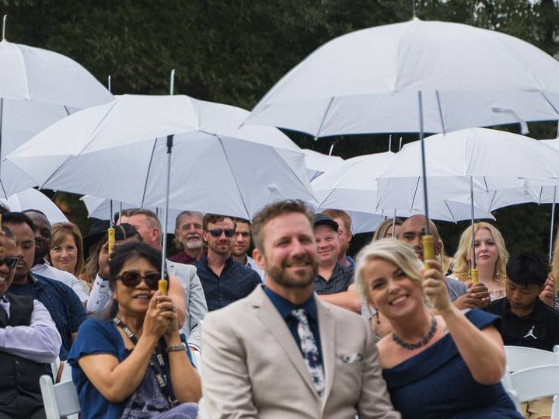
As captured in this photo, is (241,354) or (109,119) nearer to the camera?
(241,354)

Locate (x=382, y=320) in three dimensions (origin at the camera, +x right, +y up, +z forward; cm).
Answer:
(50, -54, 965)

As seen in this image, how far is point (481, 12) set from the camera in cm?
3032

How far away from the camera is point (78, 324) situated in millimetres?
12132

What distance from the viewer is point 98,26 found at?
26270 millimetres

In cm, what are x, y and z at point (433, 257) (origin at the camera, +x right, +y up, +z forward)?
(65, -20, 838)

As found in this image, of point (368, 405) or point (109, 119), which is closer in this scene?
point (368, 405)

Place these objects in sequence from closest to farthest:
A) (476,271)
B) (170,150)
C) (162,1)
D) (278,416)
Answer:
(278,416) < (170,150) < (476,271) < (162,1)

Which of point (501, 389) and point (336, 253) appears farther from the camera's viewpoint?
point (336, 253)

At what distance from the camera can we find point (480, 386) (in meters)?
8.31

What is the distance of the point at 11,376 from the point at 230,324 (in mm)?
2765

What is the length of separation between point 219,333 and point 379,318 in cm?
185

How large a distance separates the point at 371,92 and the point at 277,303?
98cm

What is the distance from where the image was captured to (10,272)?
35.9 feet

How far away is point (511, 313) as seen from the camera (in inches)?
526

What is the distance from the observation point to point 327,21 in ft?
98.4

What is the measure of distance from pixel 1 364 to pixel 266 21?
66.0ft

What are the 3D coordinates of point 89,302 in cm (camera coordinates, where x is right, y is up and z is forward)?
(-124, -60, 1287)

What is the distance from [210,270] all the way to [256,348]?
6720 mm

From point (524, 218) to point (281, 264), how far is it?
2597cm

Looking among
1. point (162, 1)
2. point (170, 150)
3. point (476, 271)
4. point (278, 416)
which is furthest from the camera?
point (162, 1)

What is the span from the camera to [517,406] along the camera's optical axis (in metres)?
9.00

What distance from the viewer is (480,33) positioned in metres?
8.67
